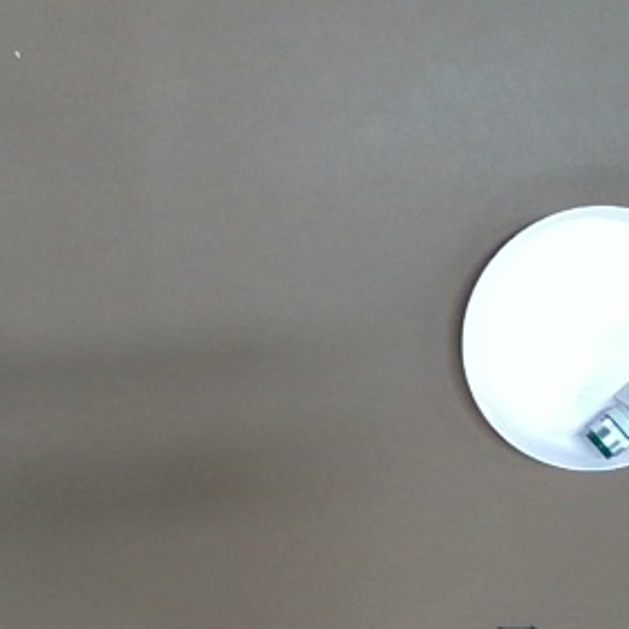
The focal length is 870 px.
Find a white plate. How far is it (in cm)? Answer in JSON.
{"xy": [598, 294], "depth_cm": 60.5}
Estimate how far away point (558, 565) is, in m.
0.637
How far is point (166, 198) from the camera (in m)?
0.606
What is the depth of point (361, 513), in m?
0.635
